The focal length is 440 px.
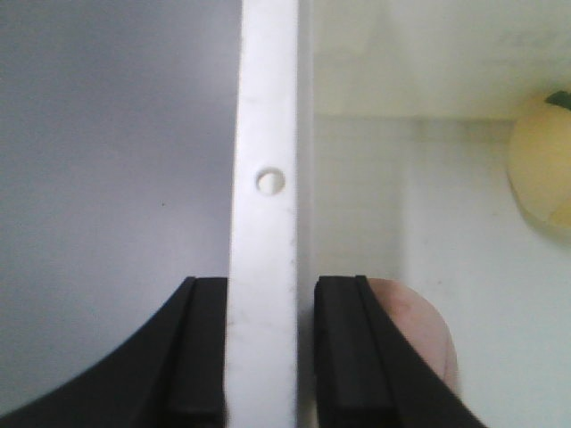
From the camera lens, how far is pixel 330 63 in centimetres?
26.1

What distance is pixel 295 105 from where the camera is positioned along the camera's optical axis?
10.3 centimetres

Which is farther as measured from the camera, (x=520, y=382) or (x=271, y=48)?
(x=520, y=382)

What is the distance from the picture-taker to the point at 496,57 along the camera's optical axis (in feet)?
0.833

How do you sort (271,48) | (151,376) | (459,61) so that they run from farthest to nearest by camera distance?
(459,61)
(271,48)
(151,376)

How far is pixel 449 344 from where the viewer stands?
223mm

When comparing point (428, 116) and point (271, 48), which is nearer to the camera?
point (271, 48)

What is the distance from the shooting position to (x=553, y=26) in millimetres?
225

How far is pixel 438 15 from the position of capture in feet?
0.723

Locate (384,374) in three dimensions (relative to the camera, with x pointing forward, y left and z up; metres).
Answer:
(0.076, -0.019, -0.031)

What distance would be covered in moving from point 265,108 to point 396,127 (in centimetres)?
25.0

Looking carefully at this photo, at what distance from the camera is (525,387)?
0.925 ft

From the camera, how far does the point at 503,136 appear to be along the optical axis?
1.083ft

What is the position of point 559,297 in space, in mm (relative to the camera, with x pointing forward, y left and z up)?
(299, -192, -70)

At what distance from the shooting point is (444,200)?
0.319 meters

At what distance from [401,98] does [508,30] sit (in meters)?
0.086

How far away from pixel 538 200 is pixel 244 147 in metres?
0.262

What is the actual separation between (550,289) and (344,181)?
0.513ft

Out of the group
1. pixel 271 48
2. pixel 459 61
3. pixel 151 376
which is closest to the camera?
pixel 151 376

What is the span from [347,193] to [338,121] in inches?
2.21

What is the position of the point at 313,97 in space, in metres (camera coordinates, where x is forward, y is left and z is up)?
(0.307, -0.027, 0.067)

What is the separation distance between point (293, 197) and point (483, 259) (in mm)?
256
